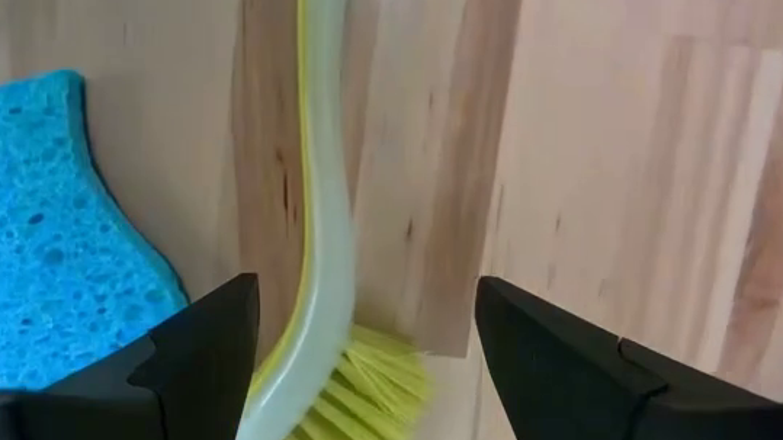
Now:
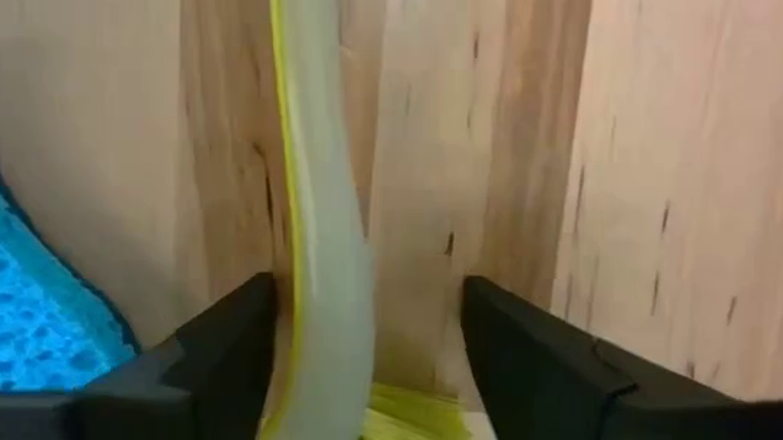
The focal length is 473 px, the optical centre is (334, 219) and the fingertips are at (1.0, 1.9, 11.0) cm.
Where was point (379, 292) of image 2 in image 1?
[359, 260]
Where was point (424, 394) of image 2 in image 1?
[388, 332]
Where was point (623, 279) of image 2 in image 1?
[528, 264]
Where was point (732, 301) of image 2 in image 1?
[602, 281]
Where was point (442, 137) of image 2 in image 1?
[407, 157]
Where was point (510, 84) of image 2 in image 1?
[454, 127]
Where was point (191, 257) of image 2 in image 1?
[226, 238]
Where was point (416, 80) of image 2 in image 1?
[390, 120]
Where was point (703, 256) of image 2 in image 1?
[583, 251]
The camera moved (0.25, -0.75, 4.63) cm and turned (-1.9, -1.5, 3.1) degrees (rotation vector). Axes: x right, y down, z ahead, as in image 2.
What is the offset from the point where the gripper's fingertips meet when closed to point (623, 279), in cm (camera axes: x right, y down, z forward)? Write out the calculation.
Match in image 1: (528, 264)
Lens distortion: small
Corrected for the turn = (528, 264) rotated by (1.9, 1.5, -3.1) degrees = (544, 238)
Parallax in x = 544 - 623 = -79 px
Pixels from centre = 544 - 334 = 210 px
Depth = (focal length × move right - pixels from centre × move ahead) / parallax = (473 × 0.25 - 210 × 4.63) / (-79) = (118.25 - 972.3) / (-79) = -854.05 / (-79) = 10.8 cm
Right of the camera = (x - centre x) × depth / focal length = (623 - 334) × 10.8 / 473 = 6.6 cm
Down from the camera = (y - centre y) × depth / focal length = (279 - 219) × 10.8 / 473 = 1.4 cm
From the fingertips = (right, down, depth) - fingertips = (6.6, 1.4, 10.8) - (1.0, 1.9, 11.0) = (5.6, -0.5, -0.2) cm
Between the fingers? no
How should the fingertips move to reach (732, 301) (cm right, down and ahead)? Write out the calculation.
Match in image 1: (602, 281)
Lens distortion: small
Corrected for the turn = (602, 281) rotated by (1.9, 1.5, -3.1) degrees = (620, 251)
Parallax in x = 620 - 732 = -112 px
Pixels from centre = 620 - 334 = 286 px
Depth = (focal length × move right - pixels from centre × move ahead) / parallax = (473 × 0.25 - 286 × 4.63) / (-112) = (118.25 - 1324.18) / (-112) = -1205.93 / (-112) = 10.8 cm
Right of the camera ≈ 9.3 cm
Down from the camera ≈ 1.9 cm
From the fingertips = (right, down, depth) - fingertips = (9.3, 1.9, 10.8) - (1.0, 1.9, 11.0) = (8.3, 0.0, -0.2) cm
Between the fingers? no
